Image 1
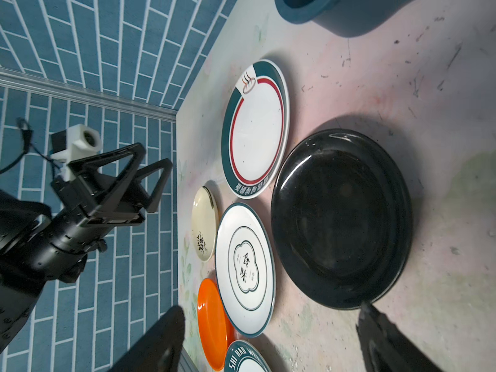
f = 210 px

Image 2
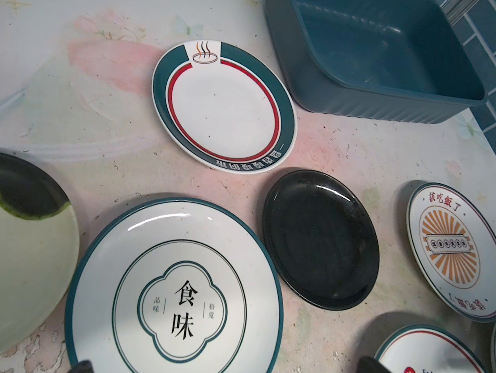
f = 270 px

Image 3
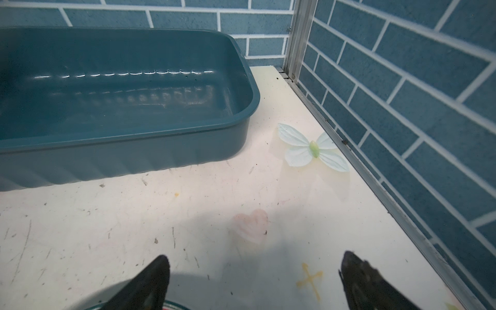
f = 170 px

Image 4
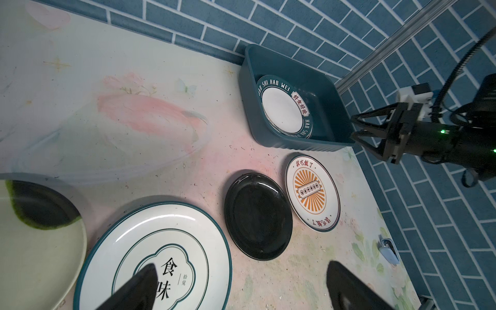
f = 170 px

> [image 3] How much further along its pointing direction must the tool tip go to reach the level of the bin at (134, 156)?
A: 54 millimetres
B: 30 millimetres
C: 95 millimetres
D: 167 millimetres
C
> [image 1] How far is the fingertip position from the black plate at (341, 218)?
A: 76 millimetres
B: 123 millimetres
B
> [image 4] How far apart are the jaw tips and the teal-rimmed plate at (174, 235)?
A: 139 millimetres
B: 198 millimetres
B
